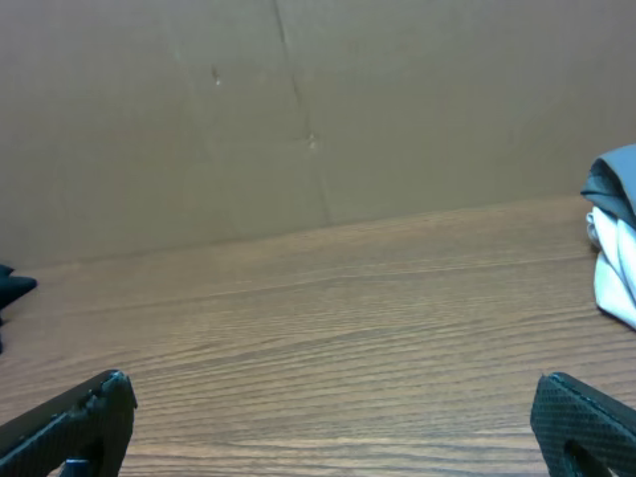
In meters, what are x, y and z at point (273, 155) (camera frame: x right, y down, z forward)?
(-0.062, -0.116, 0.605)

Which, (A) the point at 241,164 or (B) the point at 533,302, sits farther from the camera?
(A) the point at 241,164

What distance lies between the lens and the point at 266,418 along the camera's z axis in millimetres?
339

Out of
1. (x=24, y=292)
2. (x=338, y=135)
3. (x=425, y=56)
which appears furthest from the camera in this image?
(x=24, y=292)

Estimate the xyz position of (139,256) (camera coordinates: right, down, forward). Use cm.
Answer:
(-29.0, 2.9, 71.2)

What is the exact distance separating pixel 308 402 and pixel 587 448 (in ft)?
0.957

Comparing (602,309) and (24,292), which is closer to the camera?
(602,309)

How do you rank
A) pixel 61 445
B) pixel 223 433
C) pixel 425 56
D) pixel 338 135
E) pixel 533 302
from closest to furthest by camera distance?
1. pixel 61 445
2. pixel 223 433
3. pixel 533 302
4. pixel 425 56
5. pixel 338 135

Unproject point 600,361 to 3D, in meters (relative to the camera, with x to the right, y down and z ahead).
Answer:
(0.212, 0.092, 0.313)

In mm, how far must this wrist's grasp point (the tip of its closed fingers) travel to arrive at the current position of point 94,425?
47

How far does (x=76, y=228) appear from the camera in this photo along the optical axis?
2.337 ft

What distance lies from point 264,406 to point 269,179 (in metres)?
0.352

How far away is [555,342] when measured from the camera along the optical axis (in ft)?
1.114

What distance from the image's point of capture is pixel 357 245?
22.59 inches

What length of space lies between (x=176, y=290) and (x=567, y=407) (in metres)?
0.543

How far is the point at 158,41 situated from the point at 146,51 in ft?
0.070

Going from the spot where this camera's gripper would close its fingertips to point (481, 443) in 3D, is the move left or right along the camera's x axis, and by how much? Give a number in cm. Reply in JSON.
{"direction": "right", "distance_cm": 10.4}

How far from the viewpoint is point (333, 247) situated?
0.585 metres

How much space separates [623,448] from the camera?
0.216 feet

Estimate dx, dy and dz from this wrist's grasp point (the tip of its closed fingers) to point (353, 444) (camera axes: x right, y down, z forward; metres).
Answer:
(0.022, 0.110, 0.205)

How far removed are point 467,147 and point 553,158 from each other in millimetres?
114

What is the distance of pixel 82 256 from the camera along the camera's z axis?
0.740m

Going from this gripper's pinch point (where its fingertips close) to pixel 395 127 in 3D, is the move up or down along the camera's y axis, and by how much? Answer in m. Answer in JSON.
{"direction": "up", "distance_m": 0.181}

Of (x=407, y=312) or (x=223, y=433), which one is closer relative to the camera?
(x=223, y=433)

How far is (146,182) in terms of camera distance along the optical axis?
2.138ft

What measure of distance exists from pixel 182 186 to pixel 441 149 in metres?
0.378

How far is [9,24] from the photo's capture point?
557mm
